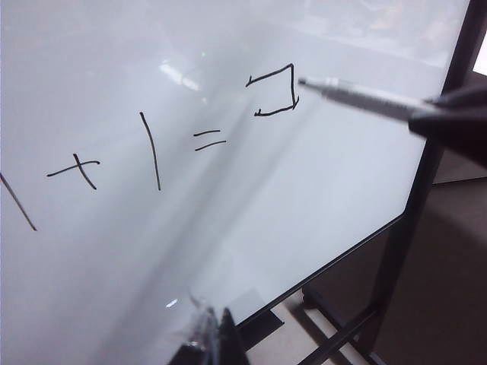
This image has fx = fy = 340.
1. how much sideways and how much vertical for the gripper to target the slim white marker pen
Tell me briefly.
Approximately 103 mm right and 12 mm up.
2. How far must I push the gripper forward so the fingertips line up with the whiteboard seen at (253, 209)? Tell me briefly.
About 253 mm, forward only.
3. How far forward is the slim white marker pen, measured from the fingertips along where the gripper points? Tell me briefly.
166 mm forward.
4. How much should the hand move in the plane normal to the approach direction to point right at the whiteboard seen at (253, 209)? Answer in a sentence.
Go 10 mm right and 129 mm down.
